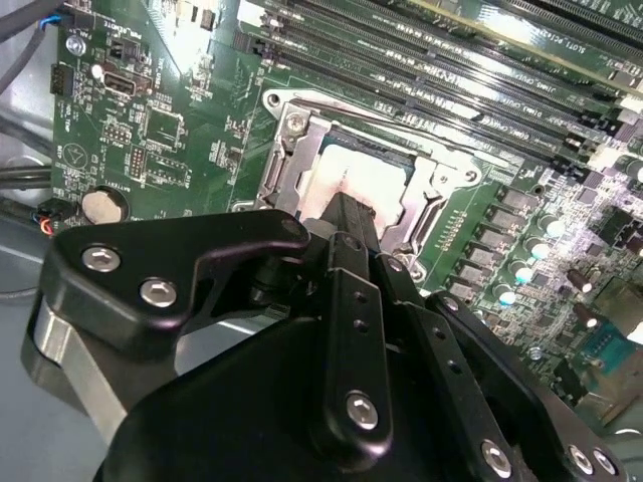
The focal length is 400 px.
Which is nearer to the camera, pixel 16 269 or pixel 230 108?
pixel 230 108

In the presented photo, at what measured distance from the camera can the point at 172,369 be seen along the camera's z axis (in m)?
0.073

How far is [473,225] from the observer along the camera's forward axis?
0.194 meters

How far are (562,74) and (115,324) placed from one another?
0.182 m

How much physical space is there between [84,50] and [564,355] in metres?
0.289

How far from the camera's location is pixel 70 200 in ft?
0.677

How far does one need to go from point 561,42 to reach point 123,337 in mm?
183

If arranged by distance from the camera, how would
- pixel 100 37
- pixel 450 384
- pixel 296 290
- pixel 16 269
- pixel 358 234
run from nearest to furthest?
1. pixel 450 384
2. pixel 296 290
3. pixel 358 234
4. pixel 100 37
5. pixel 16 269

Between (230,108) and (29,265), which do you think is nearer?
(230,108)

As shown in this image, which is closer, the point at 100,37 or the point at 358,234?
the point at 358,234

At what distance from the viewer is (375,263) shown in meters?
0.133

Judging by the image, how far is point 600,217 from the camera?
0.187 metres

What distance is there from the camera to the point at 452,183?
0.181 m

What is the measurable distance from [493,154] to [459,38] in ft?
0.169

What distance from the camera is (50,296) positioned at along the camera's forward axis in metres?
0.070

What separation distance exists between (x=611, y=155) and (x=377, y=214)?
0.097 metres

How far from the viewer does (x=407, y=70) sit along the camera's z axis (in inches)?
6.48

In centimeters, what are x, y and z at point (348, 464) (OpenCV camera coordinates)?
(0.4, 3.5, 6.1)

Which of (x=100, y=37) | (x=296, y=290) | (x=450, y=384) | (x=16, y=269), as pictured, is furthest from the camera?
(x=16, y=269)

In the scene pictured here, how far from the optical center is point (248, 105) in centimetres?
17.8

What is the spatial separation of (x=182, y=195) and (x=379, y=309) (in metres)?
0.139

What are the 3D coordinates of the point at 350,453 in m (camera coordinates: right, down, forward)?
(0.005, 0.033, 0.060)

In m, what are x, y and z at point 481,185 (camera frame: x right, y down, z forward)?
(0.075, -0.025, 0.185)
